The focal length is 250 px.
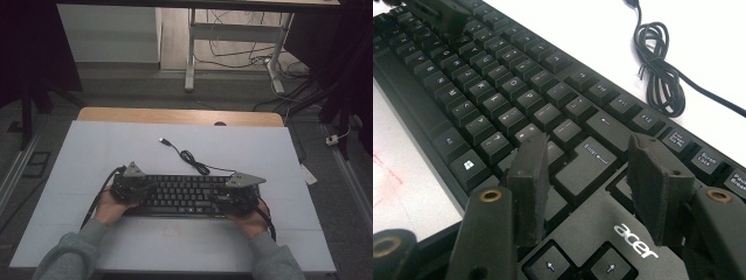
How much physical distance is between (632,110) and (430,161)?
0.425 ft

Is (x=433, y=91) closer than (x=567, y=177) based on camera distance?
No

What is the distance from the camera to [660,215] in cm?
7.4

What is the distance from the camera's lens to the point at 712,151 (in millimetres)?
140

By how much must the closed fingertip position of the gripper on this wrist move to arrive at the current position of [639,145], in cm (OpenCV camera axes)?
(1.7, -0.4, -2.1)

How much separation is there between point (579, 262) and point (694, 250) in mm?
61

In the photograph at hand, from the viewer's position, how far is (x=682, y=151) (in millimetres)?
141

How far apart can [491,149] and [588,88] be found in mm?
79

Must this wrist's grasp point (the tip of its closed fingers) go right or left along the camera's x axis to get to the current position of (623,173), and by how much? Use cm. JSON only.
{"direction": "right", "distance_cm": 2.4}

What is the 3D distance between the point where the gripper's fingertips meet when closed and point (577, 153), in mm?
33

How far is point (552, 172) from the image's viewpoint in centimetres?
14.3

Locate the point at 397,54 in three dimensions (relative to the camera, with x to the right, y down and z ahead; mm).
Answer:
(-139, -74, 220)

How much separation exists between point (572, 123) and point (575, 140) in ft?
0.039

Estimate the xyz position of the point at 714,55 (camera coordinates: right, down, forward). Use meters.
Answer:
(0.141, -0.077, 0.227)

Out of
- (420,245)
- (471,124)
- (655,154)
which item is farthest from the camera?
(471,124)

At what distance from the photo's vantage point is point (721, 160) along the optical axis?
0.447ft

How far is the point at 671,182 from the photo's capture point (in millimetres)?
70

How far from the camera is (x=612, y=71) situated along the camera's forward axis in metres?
0.219

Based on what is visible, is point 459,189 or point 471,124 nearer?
point 459,189

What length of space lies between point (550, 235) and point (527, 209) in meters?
0.054

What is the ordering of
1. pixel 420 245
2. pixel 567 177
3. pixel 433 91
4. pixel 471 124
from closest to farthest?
pixel 420 245
pixel 567 177
pixel 471 124
pixel 433 91

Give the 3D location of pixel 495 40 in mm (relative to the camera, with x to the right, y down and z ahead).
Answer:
(-55, -85, 218)

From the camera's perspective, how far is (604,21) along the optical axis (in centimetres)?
26.6

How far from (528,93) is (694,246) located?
5.36 inches

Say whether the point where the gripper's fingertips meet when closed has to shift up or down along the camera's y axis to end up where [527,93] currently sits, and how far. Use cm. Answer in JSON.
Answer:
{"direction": "up", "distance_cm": 3.8}

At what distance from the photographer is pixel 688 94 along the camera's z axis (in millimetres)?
197

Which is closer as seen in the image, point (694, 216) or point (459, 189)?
point (694, 216)
